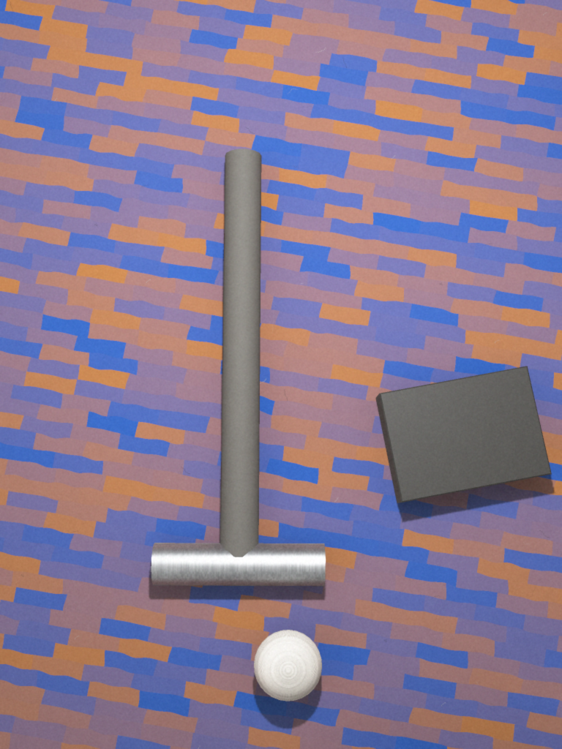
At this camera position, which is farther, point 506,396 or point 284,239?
point 284,239

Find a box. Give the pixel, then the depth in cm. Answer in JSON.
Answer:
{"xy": [462, 434], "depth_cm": 62.5}

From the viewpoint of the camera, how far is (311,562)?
614mm

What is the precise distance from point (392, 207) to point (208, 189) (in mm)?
129

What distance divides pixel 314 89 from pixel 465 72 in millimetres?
108

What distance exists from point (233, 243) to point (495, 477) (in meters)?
0.229

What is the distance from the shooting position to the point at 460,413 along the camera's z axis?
0.627 m

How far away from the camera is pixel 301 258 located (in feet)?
2.194

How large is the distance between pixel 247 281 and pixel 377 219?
10.5 centimetres

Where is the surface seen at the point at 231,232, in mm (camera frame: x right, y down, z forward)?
(-33, -95, 647)

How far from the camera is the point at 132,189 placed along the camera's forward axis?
675mm

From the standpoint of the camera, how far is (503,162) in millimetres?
679

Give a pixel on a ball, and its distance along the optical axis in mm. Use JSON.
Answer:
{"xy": [287, 665], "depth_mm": 589}

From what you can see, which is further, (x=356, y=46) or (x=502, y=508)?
(x=356, y=46)

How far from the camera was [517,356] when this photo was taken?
65.9 centimetres

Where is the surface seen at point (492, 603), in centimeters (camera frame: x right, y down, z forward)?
(13.9, 15.0, 63.6)

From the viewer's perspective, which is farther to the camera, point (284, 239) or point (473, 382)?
point (284, 239)

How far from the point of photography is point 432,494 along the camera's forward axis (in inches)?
24.38

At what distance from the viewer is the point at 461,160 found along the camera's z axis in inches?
26.72
